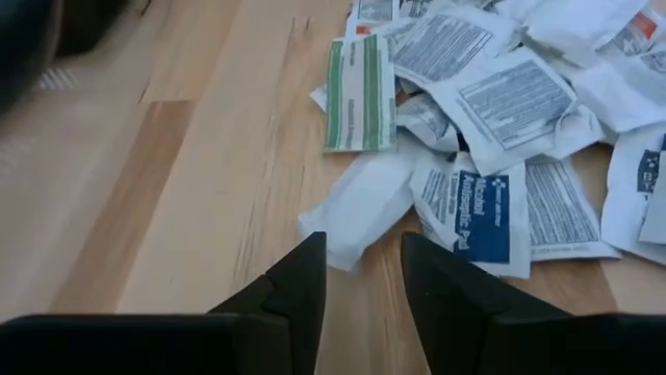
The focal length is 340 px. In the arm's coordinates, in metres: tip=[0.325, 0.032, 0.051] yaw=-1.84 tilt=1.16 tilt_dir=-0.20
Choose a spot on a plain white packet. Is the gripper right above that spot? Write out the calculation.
Plain white packet: pixel (358, 203)
Going straight down, the gripper lands at: (371, 275)
Error right in the picture ≈ -0.002 m
Error up in the picture ≈ 0.025 m
Picture right, in the arm's axes = (cos(yaw), sin(yaw)) = (cos(-1.84), sin(-1.84)) = (-0.266, -0.964)
Picture up, in the arm's axes = (-sin(yaw), cos(yaw)) = (0.964, -0.266)
Move = error right * picture right + error up * picture up = -0.002 * (-0.266, -0.964) + 0.025 * (0.964, -0.266) = (0.025, -0.005) m
Goal = tip + move = (0.325, 0.032) + (0.025, -0.005) = (0.350, 0.027) m
Length of the move = sqrt(0.025^2 + (-0.005)^2) = 0.025 m
Lined up (within 0.02 m)? 0.025 >= 0.02, so no
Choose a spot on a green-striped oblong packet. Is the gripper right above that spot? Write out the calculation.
Green-striped oblong packet: pixel (360, 93)
Going straight down, the gripper lands at: (371, 275)
Error right in the picture ≈ 0.004 m
Error up in the picture ≈ 0.085 m
Picture right, in the arm's axes = (cos(yaw), sin(yaw)) = (cos(-1.84), sin(-1.84)) = (-0.266, -0.964)
Picture up, in the arm's axes = (-sin(yaw), cos(yaw)) = (0.964, -0.266)
Move = error right * picture right + error up * picture up = 0.004 * (-0.266, -0.964) + 0.085 * (0.964, -0.266) = (0.081, -0.026) m
Goal = tip + move = (0.325, 0.032) + (0.081, -0.026) = (0.406, 0.006) m
Length of the move = sqrt(0.081^2 + (-0.026)^2) = 0.085 m
Lined up (within 0.02 m)? 0.085 >= 0.02, so no
